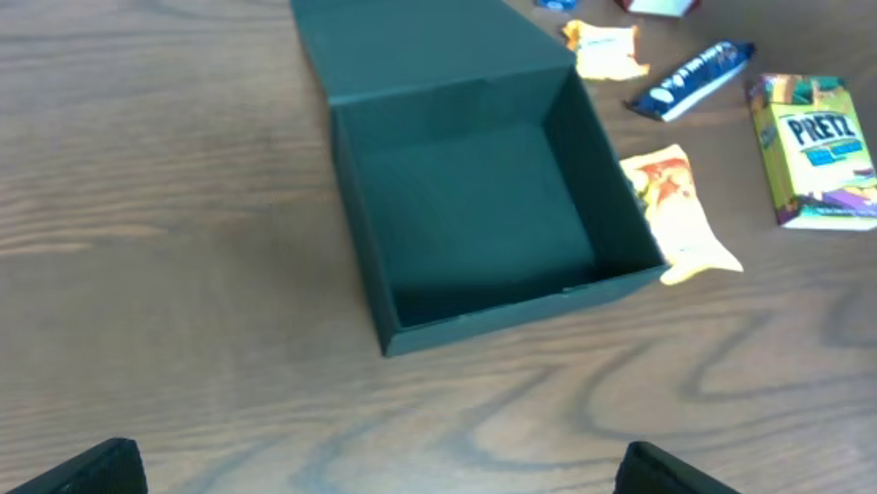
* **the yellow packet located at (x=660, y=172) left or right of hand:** right
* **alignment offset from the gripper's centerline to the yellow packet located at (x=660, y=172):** right by 245 mm and down by 34 mm
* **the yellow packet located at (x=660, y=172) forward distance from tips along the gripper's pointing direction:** 371 mm
